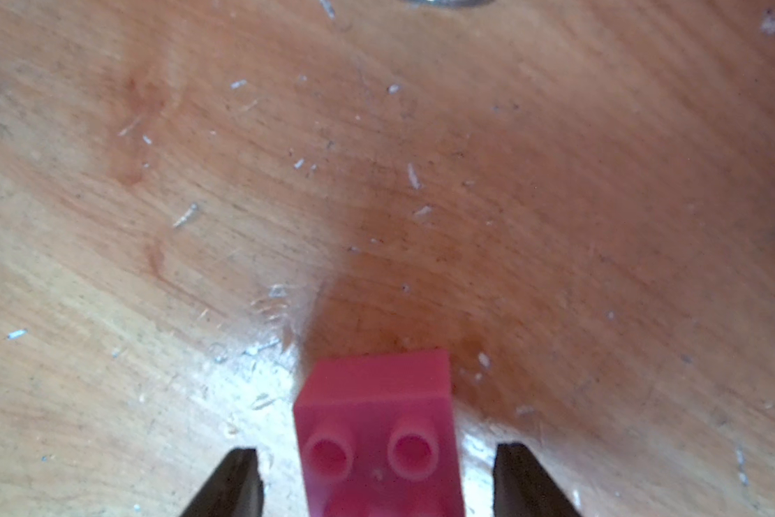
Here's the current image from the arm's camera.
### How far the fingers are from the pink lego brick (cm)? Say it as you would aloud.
one centimetre

